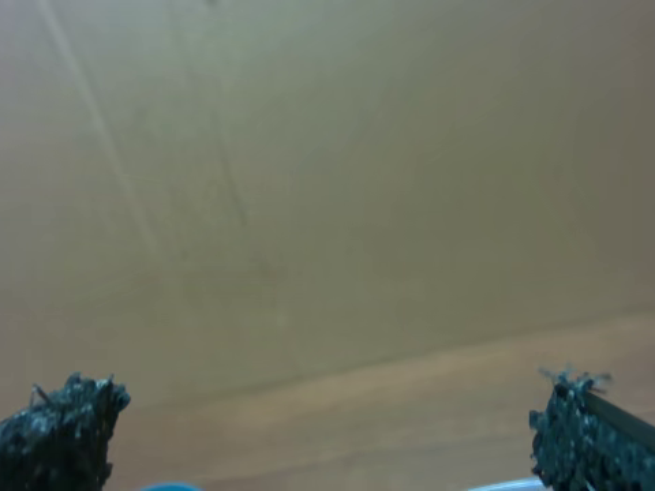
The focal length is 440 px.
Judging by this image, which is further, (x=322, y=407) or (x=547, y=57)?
(x=322, y=407)

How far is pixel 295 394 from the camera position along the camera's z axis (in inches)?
25.50

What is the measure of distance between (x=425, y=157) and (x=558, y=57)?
0.594ft

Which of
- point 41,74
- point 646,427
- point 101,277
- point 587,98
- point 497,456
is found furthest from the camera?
point 101,277

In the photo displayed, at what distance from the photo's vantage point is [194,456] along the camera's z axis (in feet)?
1.957

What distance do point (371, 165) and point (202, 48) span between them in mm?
242

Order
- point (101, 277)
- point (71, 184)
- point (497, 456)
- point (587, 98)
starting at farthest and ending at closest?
point (101, 277) → point (71, 184) → point (587, 98) → point (497, 456)

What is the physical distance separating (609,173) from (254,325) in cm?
50.6

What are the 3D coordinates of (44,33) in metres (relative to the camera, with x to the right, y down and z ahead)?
(-0.335, -0.251, 0.521)

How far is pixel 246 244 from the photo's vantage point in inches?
23.67

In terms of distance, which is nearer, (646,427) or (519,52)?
(646,427)

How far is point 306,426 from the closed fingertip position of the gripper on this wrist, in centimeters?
53.0

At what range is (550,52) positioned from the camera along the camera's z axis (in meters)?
0.486

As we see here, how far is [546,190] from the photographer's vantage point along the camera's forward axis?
0.542 m

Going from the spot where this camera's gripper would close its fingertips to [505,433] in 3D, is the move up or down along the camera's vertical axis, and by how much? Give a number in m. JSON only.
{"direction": "down", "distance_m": 0.173}

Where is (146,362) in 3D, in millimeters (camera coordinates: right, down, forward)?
(-279, 180, 686)

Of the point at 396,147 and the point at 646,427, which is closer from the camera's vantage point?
the point at 646,427

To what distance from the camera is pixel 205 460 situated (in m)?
0.582

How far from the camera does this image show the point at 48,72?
537 mm

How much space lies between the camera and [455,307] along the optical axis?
2.006ft

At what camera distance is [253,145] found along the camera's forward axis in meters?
0.551

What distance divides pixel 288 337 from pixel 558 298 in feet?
1.248

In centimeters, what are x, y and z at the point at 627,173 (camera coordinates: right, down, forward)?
(36.3, -8.7, 52.8)

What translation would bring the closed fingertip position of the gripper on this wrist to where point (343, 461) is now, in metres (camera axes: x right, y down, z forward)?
(0.017, 0.218, 0.420)

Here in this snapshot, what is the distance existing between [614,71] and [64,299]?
780 millimetres

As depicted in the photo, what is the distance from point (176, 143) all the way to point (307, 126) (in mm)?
168

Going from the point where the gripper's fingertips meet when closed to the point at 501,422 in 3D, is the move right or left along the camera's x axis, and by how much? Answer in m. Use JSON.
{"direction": "right", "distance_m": 0.197}
